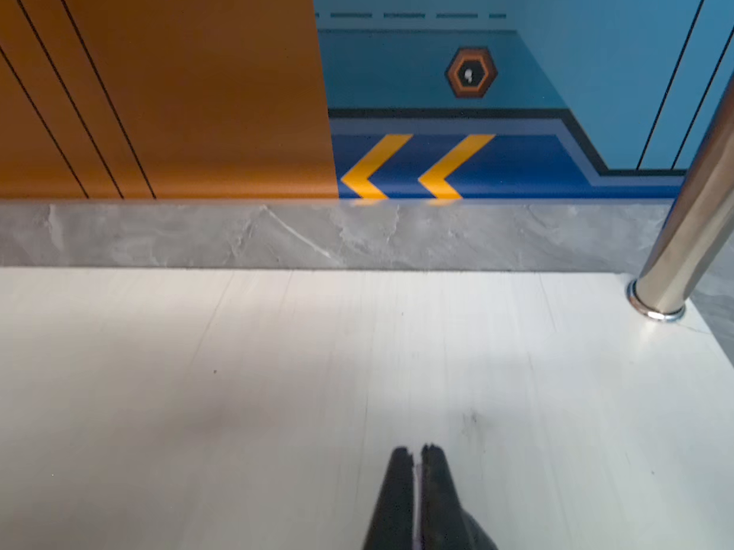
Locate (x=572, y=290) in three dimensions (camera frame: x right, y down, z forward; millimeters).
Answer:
(120, 8, 220)

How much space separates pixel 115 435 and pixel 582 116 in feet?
1.36

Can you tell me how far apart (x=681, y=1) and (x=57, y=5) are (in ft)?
1.69

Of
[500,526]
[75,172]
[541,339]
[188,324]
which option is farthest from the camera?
[75,172]

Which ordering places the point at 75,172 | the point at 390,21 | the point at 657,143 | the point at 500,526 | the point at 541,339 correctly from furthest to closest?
the point at 75,172 → the point at 657,143 → the point at 390,21 → the point at 541,339 → the point at 500,526

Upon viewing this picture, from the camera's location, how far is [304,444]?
0.18 meters

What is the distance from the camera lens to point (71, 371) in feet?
0.71

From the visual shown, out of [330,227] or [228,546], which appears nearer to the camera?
[228,546]

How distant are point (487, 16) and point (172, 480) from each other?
0.35m

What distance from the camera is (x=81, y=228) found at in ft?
1.33

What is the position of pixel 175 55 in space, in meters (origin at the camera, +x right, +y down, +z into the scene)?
(-0.165, -0.181, 0.362)

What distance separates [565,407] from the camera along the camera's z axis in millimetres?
176

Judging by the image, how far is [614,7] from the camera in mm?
294

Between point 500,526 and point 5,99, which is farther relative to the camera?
point 5,99

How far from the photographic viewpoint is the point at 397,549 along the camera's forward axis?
68 mm

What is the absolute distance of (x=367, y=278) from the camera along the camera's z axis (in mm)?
240

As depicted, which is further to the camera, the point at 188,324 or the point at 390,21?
the point at 390,21

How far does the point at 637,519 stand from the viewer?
14.5 centimetres

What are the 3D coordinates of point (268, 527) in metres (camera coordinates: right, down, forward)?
(-0.035, 0.086, 0.160)

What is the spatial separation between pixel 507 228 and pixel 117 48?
14.79 inches

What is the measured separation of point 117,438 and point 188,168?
12.26 inches

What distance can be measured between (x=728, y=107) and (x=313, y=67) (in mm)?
310

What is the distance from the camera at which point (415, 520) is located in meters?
0.08
